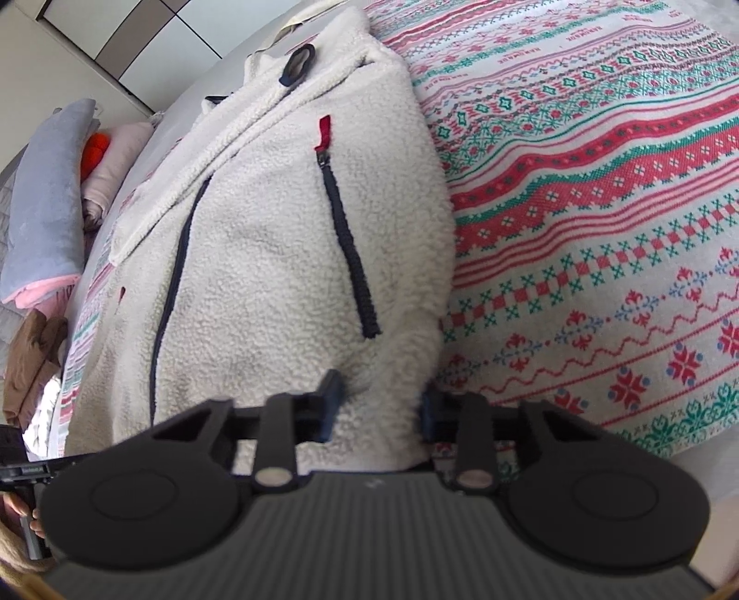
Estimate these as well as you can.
[INFO] the surface at x=227, y=115 depth: 38.0 cm.
[INFO] the surface at x=233, y=88 range from camera: 66.1 cm.
[INFO] range to the surface at x=529, y=444: 7.1 cm.
